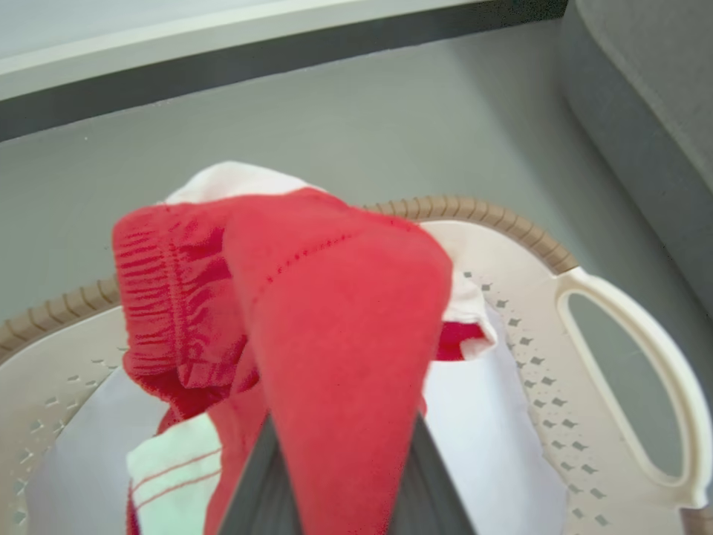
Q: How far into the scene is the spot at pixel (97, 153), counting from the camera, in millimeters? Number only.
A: 318
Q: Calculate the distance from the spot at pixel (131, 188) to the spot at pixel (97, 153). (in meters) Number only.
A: 0.050
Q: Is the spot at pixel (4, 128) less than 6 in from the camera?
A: Nope
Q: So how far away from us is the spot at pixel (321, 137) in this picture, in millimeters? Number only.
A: 367
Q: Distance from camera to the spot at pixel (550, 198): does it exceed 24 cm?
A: Yep
